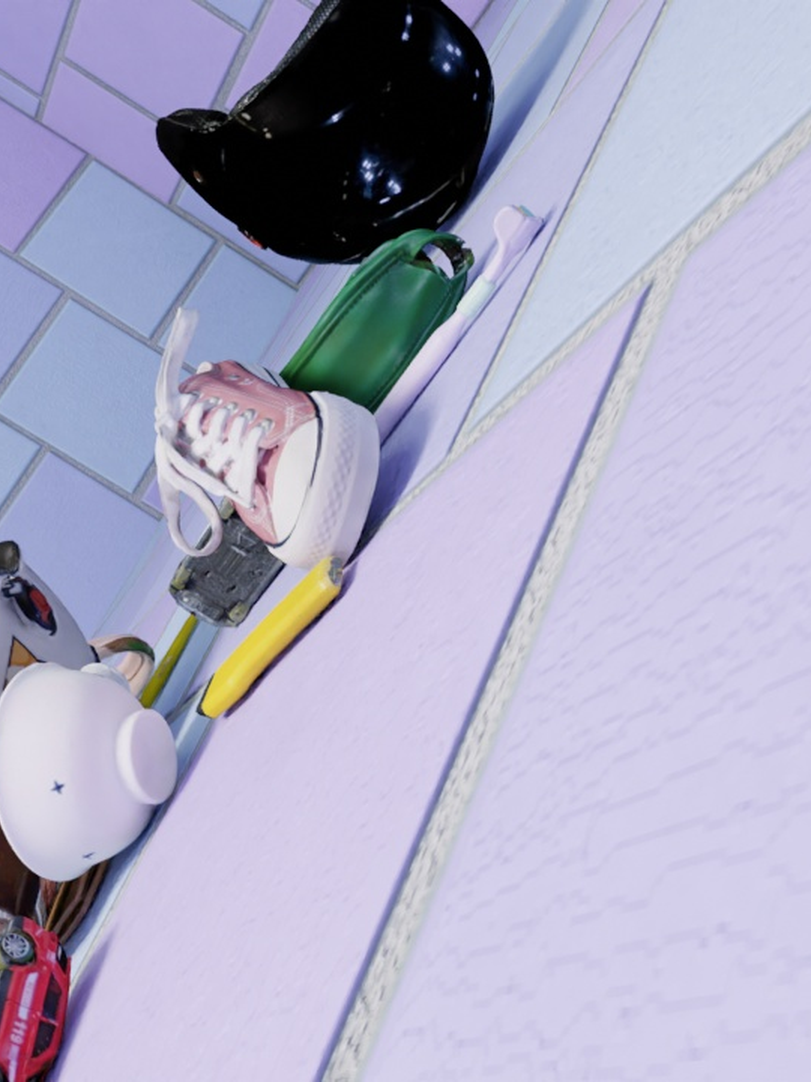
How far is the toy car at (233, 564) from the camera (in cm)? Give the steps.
Edge pixels: (188, 612), (260, 540)
Real span across the line of sight ≈ 6.3 cm
Span in the image = √((260 - 188)² + (612 - 540)²) = 102 px
Focal length ≈ 1380 px
Depth = focal length × real span / span in the image = 1380 × 6.3 / 102 = 85.2 cm
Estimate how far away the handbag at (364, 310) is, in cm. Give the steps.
Edge pixels: (449, 233), (324, 391)
Real span across the line of sight ≈ 12.0 cm
Span in the image = √((449 - 324)² + (391 - 233)²) = 201 px
Depth = focal length × real span / span in the image = 1380 × 12.0 / 201 = 82.4 cm
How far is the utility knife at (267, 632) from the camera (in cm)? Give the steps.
Edge pixels: (341, 564), (199, 713)
Real span across the line of sight ≈ 10.0 cm
Span in the image = √((341 - 199)² + (713 - 564)²) = 206 px
Depth = focal length × real span / span in the image = 1380 × 10.0 / 206 = 67.0 cm
